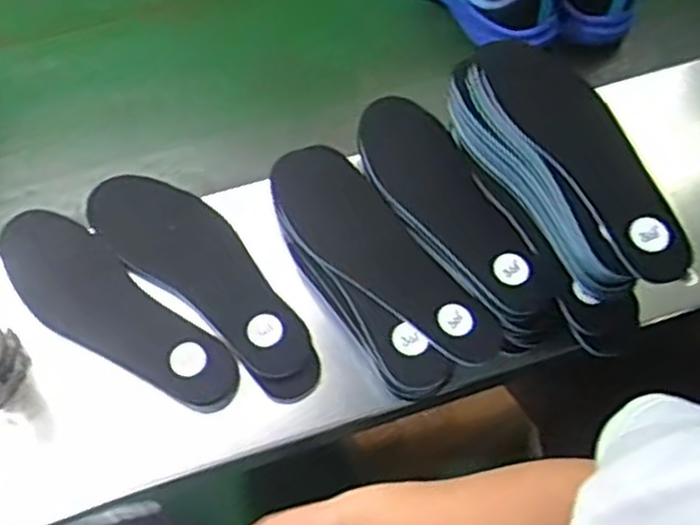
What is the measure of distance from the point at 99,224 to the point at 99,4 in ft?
1.028

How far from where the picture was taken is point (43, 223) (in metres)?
0.681

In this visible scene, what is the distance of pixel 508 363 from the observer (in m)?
0.669

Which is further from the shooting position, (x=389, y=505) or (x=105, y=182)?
(x=105, y=182)

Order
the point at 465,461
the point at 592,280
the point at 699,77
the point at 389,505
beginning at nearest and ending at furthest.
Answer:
the point at 389,505, the point at 592,280, the point at 699,77, the point at 465,461

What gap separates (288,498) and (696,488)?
2.956 ft

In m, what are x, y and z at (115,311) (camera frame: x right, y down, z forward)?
(-0.197, 0.041, 0.659)

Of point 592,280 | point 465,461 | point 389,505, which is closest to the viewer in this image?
point 389,505

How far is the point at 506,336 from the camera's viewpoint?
0.653 meters

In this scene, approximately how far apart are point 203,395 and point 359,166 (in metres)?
0.235

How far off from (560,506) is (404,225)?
11.41 inches

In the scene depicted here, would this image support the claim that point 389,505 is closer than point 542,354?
Yes

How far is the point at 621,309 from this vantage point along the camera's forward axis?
0.663 meters

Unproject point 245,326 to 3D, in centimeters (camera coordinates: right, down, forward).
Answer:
(-8.6, 5.3, 65.1)

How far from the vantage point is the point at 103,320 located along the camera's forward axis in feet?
2.148

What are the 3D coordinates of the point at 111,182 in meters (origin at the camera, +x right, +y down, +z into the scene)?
(-0.214, -0.072, 0.706)

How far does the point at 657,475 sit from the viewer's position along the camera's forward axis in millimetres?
291

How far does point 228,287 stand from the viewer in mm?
667

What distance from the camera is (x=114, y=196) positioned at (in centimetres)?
69.7

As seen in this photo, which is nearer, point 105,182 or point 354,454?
point 105,182

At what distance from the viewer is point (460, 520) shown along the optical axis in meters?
0.482

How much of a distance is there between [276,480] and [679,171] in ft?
2.146

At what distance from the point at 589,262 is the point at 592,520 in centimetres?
33.3
